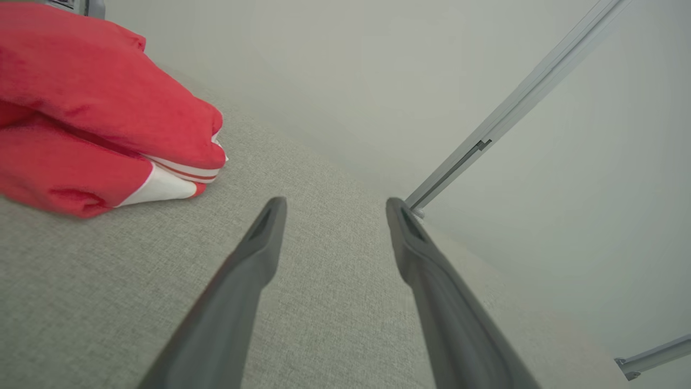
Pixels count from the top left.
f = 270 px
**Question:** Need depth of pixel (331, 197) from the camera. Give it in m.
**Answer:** 0.34 m

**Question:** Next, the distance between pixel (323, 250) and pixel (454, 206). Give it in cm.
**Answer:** 60 cm

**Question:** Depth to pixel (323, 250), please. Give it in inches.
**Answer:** 10 in

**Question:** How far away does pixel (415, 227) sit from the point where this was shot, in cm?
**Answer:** 9 cm

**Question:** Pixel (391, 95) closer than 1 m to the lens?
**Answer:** Yes

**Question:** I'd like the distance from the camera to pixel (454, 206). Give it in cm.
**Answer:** 76 cm

